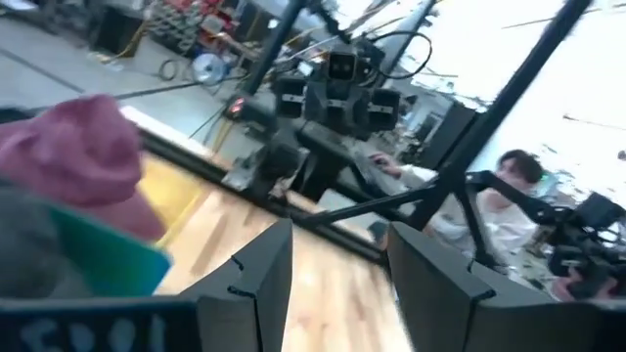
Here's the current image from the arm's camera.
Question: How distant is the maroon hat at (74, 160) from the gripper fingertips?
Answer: It measures 31.2cm.

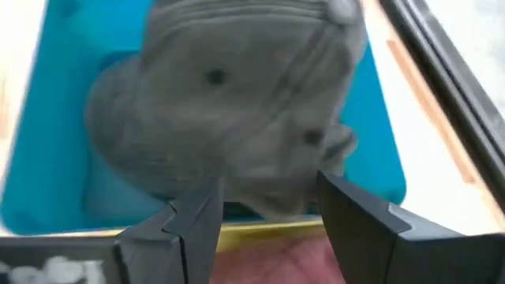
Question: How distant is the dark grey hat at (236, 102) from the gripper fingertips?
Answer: It measures 4.0cm.

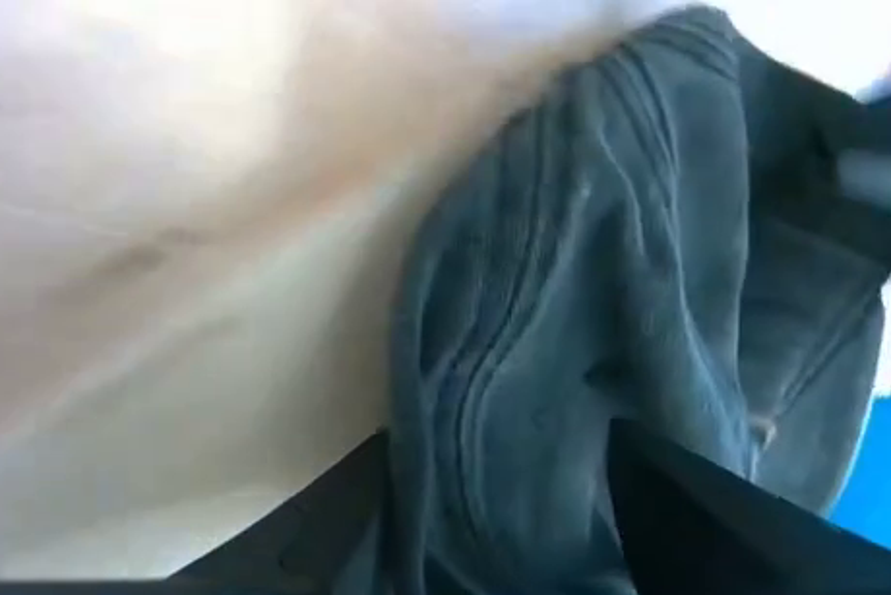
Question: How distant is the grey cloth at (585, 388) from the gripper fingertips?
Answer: It measures 1.8cm.

